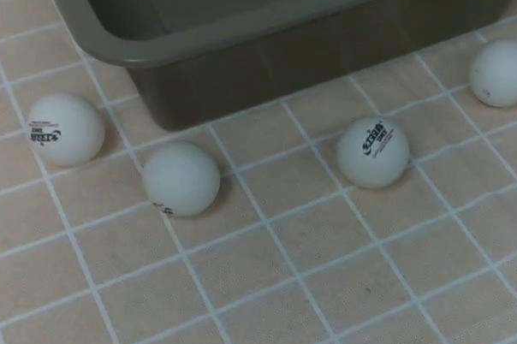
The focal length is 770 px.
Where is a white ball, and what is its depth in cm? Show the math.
Pixel: (180, 167)
Endpoints: (153, 151), (208, 206)
Span in pixels = sqrt((208 - 153)^2 + (206 - 151)^2) = 78 px
Physical span: about 3.9 cm
Depth = focal length * physical span / span in pixels = 770 * 3.9 / 78 = 38.5 cm
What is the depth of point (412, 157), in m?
0.450
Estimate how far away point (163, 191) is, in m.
0.392
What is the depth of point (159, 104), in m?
0.415
